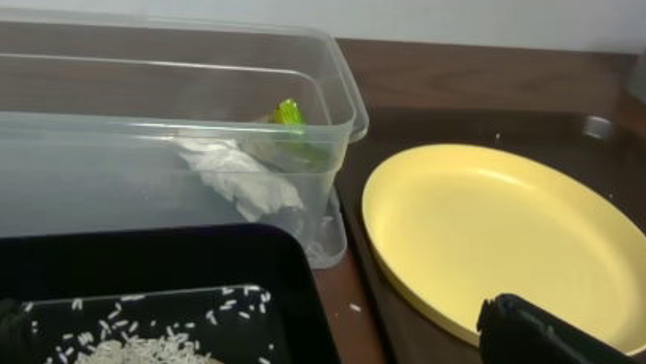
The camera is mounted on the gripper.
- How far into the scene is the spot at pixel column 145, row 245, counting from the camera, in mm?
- 263 mm
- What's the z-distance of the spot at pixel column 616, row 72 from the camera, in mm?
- 647 mm
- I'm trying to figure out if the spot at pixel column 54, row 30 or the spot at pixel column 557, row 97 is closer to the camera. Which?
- the spot at pixel column 54, row 30
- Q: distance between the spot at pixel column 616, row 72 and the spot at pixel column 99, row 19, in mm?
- 588 mm
